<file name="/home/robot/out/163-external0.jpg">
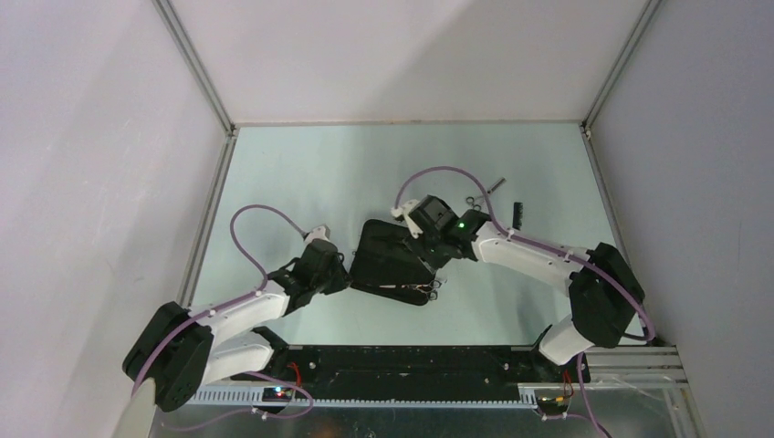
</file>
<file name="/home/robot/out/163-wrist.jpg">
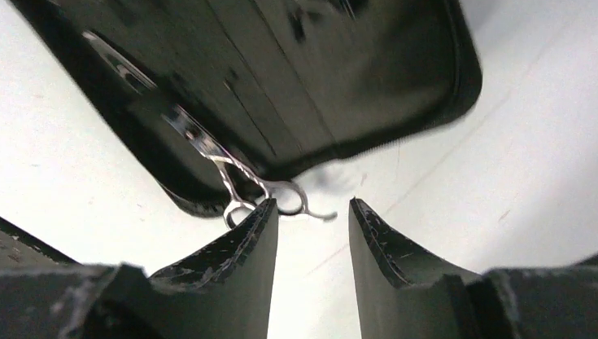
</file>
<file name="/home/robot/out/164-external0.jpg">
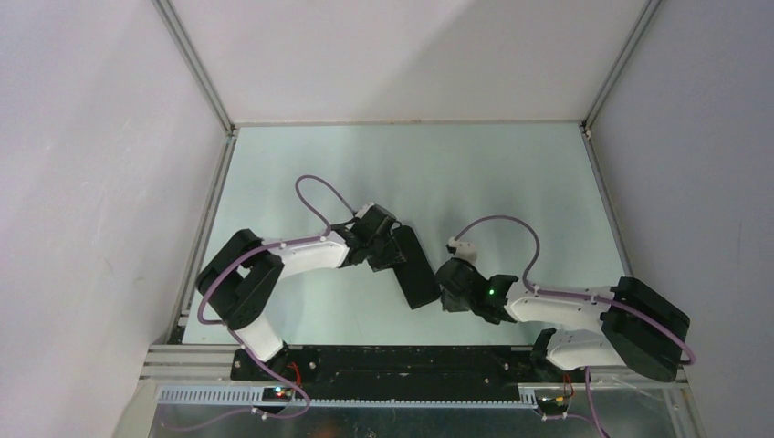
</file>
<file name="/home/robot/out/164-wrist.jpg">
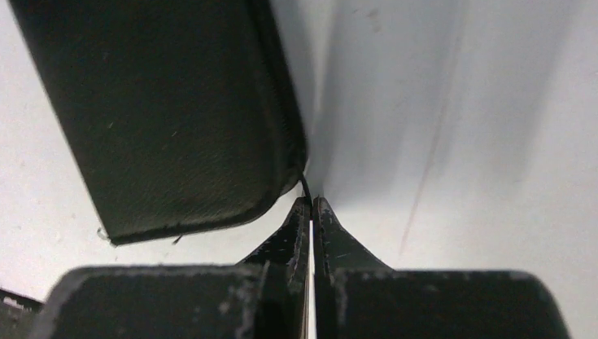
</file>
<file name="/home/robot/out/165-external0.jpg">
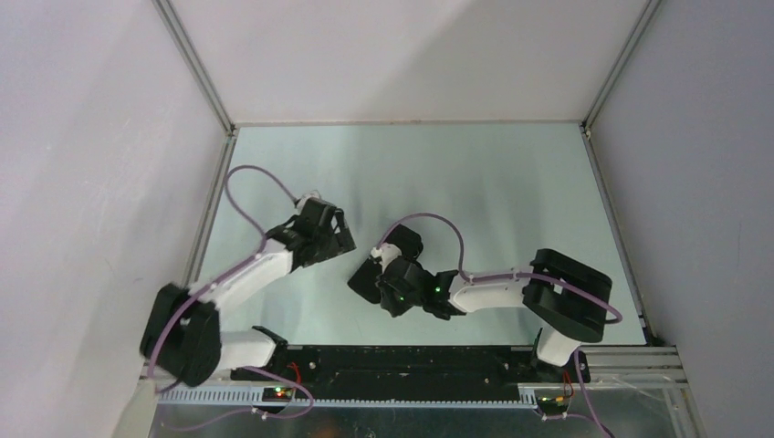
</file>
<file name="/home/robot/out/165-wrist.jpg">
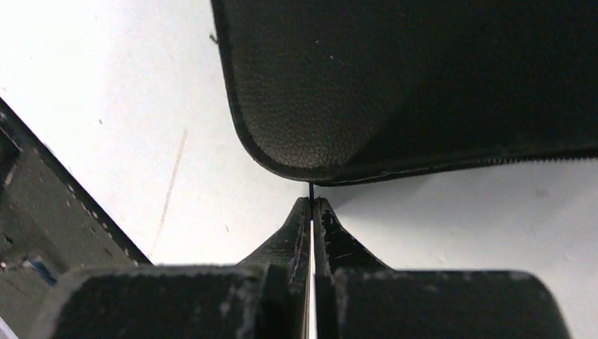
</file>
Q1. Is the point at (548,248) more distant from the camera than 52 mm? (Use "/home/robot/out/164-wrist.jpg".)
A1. Yes.

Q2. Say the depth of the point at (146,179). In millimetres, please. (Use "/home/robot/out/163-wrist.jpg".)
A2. 227 mm.

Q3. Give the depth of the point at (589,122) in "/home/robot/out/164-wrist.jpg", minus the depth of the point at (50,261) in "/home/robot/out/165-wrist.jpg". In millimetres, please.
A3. -105 mm.

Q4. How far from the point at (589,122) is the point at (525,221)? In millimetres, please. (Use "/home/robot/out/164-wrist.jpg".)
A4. 41 mm.

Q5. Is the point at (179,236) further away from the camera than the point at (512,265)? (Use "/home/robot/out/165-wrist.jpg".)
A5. Yes.

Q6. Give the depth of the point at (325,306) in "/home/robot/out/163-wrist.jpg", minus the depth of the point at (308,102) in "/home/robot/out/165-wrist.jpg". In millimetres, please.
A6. 143 mm.

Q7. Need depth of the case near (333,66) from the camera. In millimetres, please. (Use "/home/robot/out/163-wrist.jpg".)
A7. 190 mm.

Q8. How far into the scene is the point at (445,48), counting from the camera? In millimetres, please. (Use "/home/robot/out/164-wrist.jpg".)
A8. 120 mm.

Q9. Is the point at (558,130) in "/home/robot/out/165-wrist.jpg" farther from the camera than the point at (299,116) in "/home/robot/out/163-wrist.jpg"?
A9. No.

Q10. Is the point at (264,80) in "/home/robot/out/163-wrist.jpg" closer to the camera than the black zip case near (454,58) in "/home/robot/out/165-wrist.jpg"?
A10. No.

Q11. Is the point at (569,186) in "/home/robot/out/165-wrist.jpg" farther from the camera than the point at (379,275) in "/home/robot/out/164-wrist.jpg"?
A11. Yes.

